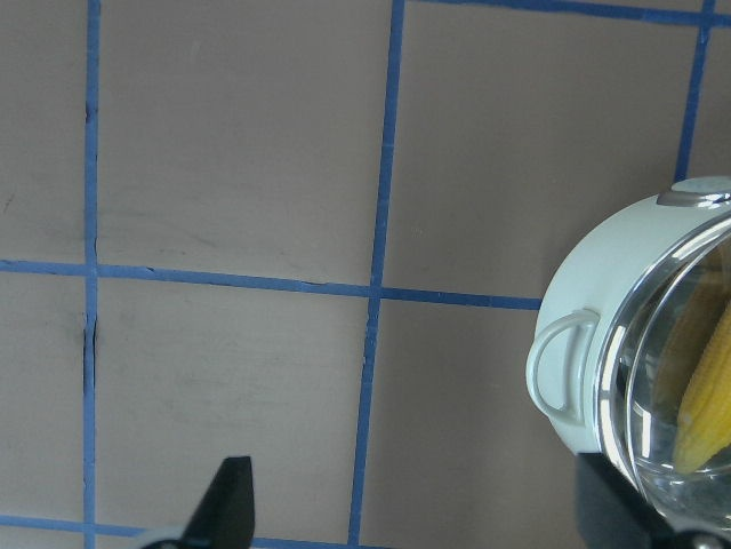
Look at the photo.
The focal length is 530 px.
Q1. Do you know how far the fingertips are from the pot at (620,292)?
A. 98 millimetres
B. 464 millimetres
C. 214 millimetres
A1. C

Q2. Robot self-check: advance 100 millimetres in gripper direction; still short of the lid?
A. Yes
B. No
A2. A

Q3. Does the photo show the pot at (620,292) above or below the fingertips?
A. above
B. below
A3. A

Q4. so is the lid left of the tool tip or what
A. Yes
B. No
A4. B

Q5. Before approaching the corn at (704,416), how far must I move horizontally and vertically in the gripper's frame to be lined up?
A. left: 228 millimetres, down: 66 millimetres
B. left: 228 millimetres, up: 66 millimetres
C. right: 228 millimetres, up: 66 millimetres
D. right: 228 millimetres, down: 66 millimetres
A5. D

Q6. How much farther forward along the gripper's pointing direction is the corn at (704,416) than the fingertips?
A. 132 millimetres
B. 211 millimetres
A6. B

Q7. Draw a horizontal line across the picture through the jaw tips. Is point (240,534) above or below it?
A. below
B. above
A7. A

